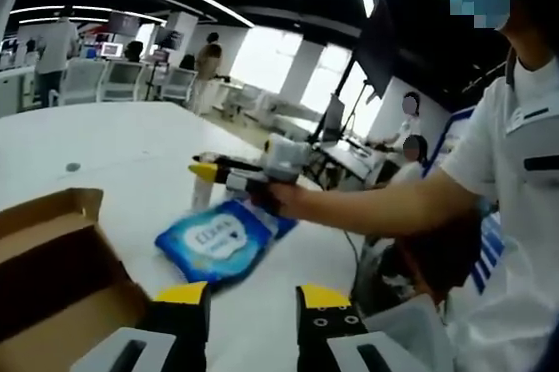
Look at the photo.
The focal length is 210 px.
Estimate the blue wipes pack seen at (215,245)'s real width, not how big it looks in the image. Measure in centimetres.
Just about 12 centimeters.

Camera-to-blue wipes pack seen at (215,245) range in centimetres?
Estimated at 30 centimeters.

